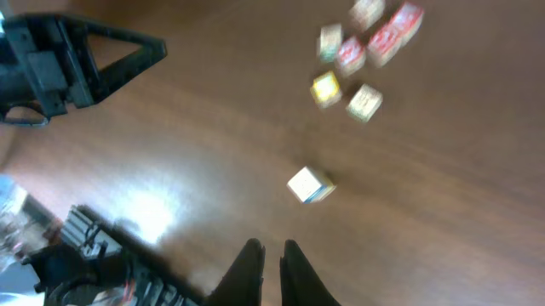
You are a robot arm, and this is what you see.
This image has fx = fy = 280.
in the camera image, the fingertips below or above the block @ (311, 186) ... Below
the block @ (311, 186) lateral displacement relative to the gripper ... Right by 0.05 meters
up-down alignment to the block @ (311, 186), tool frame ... Down by 0.13 meters
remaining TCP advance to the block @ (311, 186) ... 0.25 meters
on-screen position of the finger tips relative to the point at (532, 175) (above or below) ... Below
